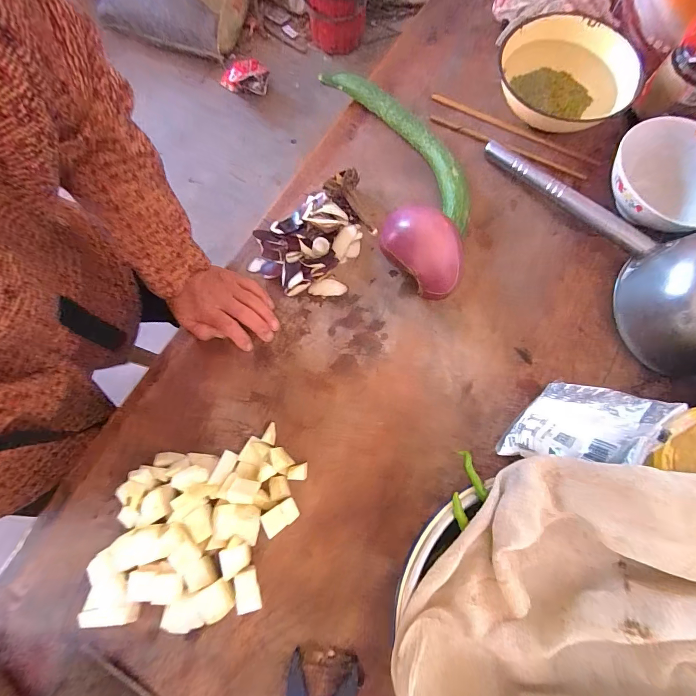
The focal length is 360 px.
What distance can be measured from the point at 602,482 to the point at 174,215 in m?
0.483

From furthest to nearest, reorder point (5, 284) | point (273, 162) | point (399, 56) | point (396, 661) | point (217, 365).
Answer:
point (273, 162) → point (399, 56) → point (217, 365) → point (396, 661) → point (5, 284)

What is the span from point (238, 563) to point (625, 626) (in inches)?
12.86

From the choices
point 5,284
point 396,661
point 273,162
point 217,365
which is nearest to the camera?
point 5,284

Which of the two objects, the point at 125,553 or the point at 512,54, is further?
the point at 512,54

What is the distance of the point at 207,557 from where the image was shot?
369mm

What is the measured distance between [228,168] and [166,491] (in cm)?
114.5

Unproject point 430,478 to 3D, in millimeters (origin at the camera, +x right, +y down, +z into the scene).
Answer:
(89, 140, 386)

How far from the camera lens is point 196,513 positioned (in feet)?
1.184

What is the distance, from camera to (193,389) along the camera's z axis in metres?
0.424

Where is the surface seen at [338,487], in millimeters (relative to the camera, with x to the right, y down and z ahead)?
(-10, 149, 385)

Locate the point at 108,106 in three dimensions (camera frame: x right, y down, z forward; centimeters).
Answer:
(-20.5, -20.6, 30.7)

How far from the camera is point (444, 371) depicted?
0.423 m

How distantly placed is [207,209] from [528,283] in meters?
1.059

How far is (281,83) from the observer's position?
129.2 cm

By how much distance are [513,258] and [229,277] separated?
0.357m

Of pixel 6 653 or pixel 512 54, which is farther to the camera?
pixel 512 54

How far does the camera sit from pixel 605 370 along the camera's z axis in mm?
424

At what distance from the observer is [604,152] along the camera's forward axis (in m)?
0.483

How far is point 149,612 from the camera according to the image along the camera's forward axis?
0.364m

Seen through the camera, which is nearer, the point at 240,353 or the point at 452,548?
the point at 452,548

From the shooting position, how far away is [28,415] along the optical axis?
421 millimetres

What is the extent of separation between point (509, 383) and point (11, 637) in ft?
1.904
